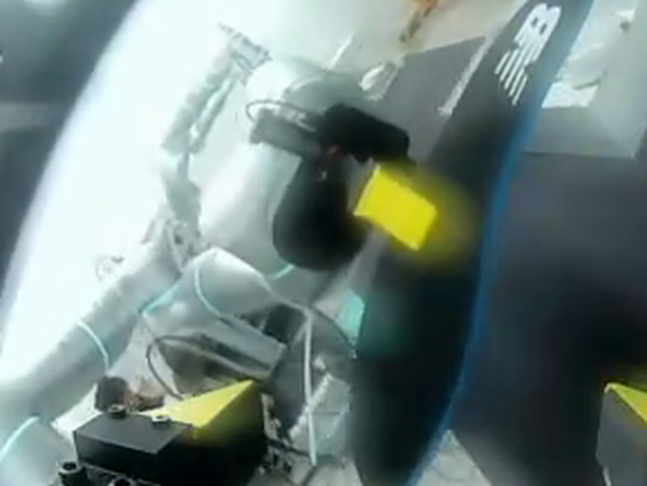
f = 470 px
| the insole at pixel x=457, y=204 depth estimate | 0.18 m |
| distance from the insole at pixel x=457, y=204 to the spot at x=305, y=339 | 2.34 m |
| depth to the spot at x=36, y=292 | 4.22 m |
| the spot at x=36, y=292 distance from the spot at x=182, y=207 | 3.58 m |
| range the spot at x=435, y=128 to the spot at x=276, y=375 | 1.46 m |
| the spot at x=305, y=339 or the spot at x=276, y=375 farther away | the spot at x=305, y=339 |
